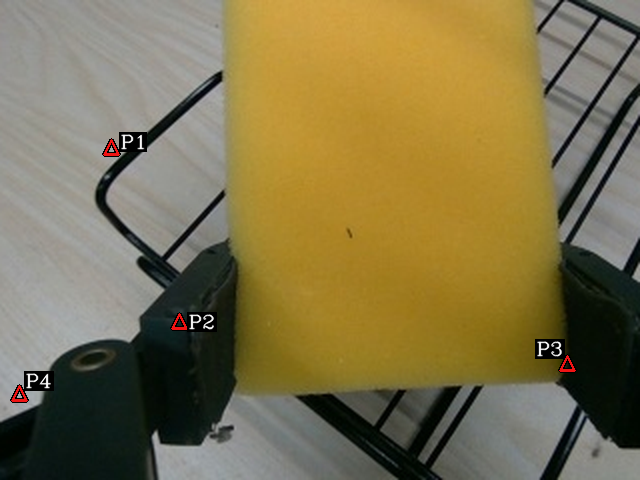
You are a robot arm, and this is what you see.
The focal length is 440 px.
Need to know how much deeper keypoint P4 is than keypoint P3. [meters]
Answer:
0.088 m.
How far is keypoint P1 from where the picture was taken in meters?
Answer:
0.209 m.
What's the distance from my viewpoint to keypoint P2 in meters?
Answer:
0.068 m.
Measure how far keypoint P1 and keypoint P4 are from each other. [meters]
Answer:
0.109 m.
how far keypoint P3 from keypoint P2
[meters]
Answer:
0.073 m.
